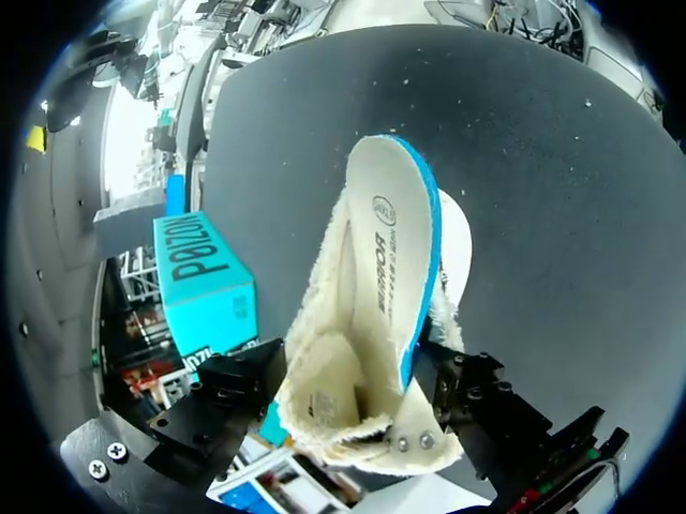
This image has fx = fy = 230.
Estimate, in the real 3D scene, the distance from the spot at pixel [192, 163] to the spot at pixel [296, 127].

approx. 1.119 m

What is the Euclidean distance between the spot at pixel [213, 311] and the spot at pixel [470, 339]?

approx. 0.334 m

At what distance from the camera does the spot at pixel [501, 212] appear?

approx. 0.106 m

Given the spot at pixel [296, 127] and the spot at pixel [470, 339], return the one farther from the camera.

the spot at pixel [296, 127]

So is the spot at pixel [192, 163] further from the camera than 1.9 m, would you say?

nope

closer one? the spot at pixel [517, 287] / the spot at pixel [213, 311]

the spot at pixel [517, 287]

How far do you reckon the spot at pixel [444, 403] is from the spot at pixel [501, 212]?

approx. 0.103 m

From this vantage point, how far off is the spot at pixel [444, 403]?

approx. 0.064 m

